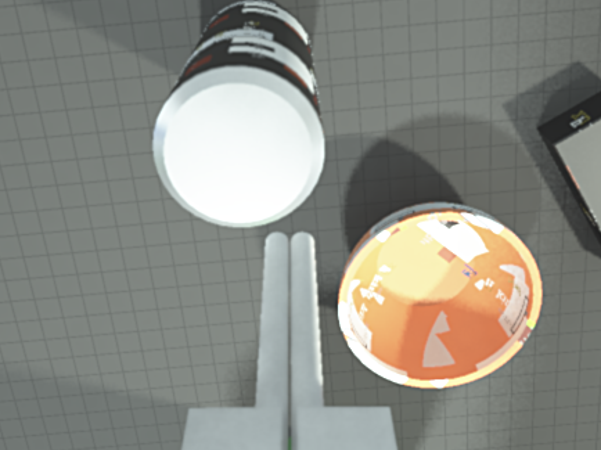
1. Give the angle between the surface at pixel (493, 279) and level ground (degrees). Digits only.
51
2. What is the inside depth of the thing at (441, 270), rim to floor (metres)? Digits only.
0.038
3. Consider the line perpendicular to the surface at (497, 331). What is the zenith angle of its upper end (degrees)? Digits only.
73
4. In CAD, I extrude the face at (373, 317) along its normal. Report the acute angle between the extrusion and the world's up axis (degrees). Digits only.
57
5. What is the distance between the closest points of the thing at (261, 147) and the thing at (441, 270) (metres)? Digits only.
0.066
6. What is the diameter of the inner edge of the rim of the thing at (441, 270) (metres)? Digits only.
0.089
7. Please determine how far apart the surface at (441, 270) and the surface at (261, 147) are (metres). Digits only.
0.193
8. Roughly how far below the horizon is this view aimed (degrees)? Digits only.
64
